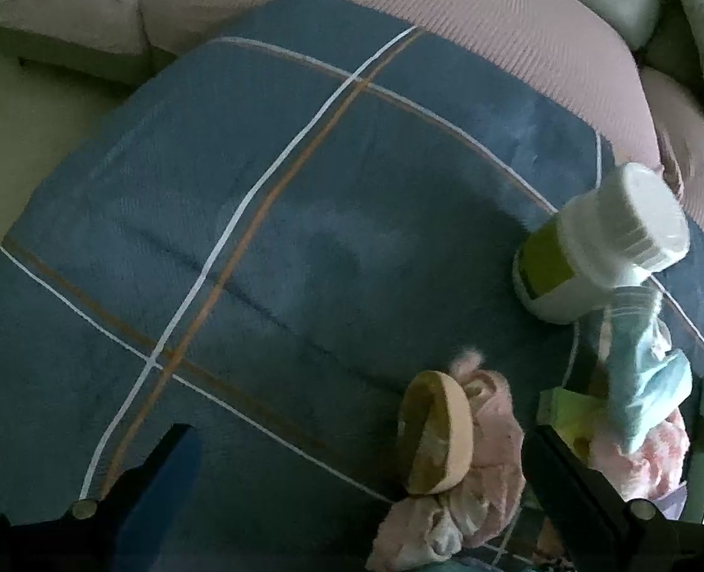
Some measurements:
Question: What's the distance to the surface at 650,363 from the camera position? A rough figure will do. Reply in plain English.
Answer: About 13cm from the camera.

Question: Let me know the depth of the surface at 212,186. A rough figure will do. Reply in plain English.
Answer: That's 19cm.

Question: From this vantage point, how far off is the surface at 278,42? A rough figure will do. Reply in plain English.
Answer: 24cm or so.

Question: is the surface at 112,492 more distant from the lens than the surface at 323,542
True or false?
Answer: false

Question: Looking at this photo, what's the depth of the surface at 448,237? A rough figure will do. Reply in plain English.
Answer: 20cm, roughly.

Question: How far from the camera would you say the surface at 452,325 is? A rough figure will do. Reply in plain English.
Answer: Around 19cm.

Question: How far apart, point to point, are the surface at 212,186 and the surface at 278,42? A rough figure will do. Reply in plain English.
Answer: I'd say 14cm.

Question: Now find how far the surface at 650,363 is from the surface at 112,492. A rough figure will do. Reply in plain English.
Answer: Best guess: 20cm.

